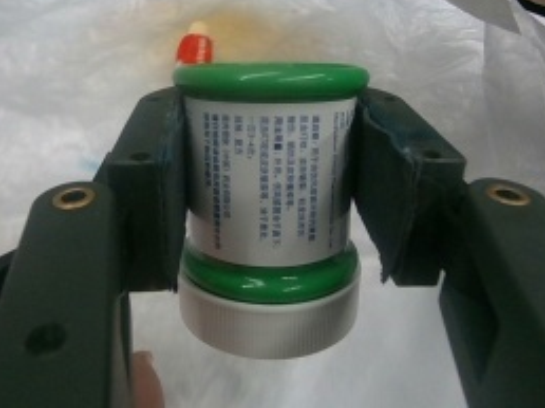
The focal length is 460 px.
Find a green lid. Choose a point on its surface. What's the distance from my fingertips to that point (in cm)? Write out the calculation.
Where the fingertips would meet: at (263, 134), depth ~ 10.8 cm
Green lid: at (262, 83), depth ~ 7.3 cm
Forward = object depth - fingertip depth = 7.3 - 10.8 = -3.5 cm
Right of the fingertips ~ -0.2 cm
Down from the fingertips ~ -0.7 cm
Total distance = sqrt(forward**2 + right**2 + down**2) = sqrt((-3.5)**2 + (-0.2)**2 + (-0.7)**2) = 3.6 cm
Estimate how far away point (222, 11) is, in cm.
33.6
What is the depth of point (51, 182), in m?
0.23
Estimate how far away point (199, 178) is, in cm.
8.6
